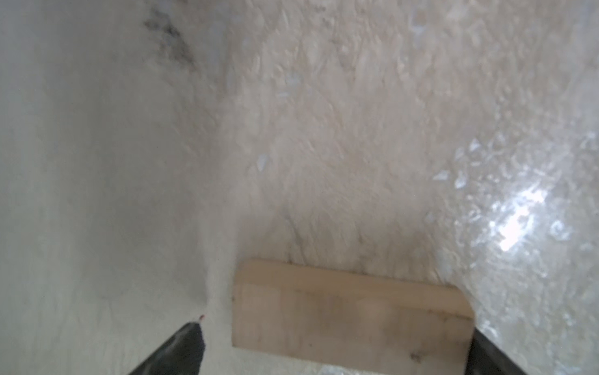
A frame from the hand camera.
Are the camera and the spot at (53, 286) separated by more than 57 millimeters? yep
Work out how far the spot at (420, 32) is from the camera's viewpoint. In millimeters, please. 78 millimeters
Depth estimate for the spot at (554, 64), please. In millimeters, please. 71 millimeters
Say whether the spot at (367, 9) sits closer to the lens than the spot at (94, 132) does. yep
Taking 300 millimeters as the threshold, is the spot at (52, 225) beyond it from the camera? nope
